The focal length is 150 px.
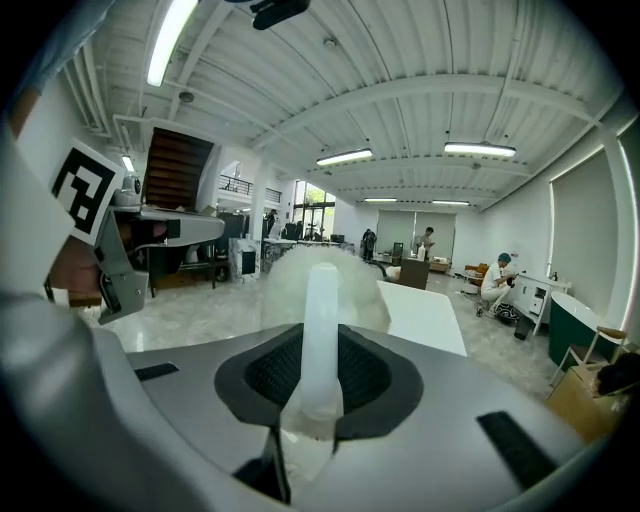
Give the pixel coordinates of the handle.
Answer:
(321, 336)

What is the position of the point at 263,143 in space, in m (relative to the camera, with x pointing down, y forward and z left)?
(-2.147, 2.521, 1.173)

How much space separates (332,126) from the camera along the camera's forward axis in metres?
2.22

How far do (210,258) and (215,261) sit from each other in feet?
0.40

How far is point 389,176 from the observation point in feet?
12.71

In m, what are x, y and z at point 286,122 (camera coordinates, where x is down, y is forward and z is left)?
(-2.212, 2.095, 0.618)

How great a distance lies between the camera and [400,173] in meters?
3.55

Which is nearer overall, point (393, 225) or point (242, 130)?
point (242, 130)

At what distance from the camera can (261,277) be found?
123.19 inches

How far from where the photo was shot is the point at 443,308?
922 millimetres

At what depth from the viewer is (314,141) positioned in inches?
107.54

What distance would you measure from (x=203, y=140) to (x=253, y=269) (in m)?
2.91

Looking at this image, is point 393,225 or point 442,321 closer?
point 442,321

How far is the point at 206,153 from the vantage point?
2.51 metres

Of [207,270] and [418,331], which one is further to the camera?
[207,270]

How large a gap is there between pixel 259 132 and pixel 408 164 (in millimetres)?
3219

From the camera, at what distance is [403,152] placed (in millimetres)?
2644

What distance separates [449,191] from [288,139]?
4.76m
